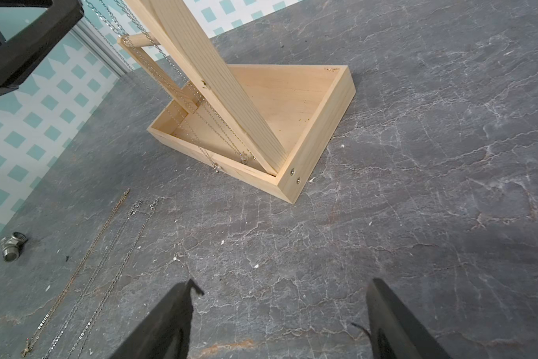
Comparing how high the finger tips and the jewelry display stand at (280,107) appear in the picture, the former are lower.
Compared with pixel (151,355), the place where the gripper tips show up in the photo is higher.
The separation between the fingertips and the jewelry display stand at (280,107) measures 293 mm.
